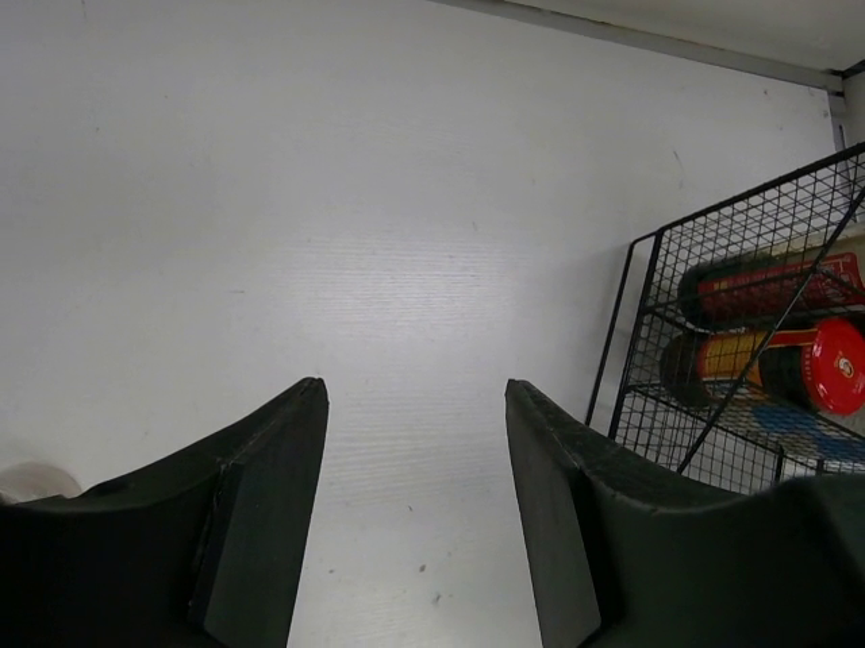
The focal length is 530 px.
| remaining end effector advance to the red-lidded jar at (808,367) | 4.5 inches |
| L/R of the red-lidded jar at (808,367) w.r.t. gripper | right |
